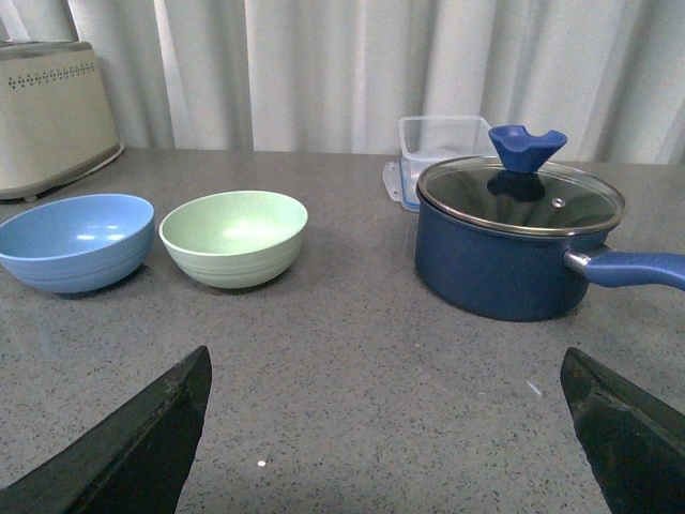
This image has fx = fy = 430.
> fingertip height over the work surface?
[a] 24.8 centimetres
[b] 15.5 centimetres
b
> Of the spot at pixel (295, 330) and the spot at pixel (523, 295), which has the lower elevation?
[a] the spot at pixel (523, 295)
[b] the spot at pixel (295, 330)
b
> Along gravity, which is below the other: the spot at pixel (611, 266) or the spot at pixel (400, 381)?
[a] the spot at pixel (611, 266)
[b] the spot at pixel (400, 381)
b
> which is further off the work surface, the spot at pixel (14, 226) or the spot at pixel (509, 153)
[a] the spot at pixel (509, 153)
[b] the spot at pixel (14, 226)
a
